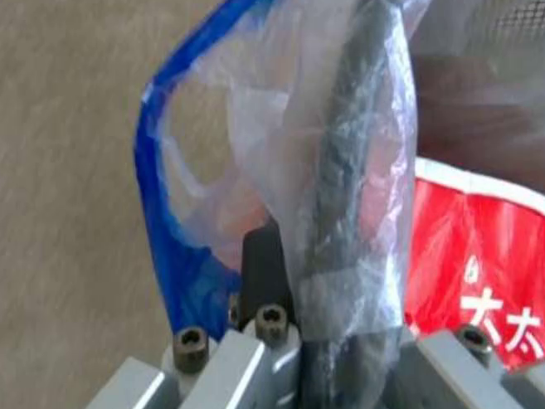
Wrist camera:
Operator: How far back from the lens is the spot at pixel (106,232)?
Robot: Roughly 42.6 cm
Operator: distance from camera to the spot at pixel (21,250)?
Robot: Roughly 39.6 cm
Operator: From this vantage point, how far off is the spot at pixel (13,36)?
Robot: Roughly 42.6 cm
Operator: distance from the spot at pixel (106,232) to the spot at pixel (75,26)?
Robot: Roughly 17.8 cm
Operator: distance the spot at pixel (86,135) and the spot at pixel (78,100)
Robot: Roughly 3.1 cm
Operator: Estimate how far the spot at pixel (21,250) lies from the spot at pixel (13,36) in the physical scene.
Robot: Roughly 17.3 cm
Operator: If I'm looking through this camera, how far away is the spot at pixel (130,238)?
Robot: Roughly 43.3 cm
